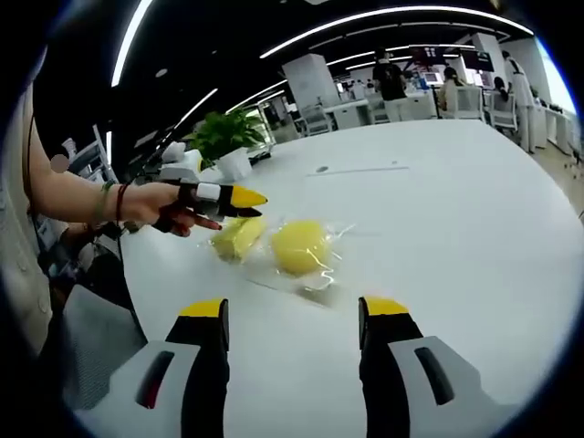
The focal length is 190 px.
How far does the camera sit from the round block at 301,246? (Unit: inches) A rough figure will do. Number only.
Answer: 10
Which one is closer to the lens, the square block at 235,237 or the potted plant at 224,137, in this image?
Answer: square block
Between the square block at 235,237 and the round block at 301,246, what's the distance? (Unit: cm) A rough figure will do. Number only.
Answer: 14
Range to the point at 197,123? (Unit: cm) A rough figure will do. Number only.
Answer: 523
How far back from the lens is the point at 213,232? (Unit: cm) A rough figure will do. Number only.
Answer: 48
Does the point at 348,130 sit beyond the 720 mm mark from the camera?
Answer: yes
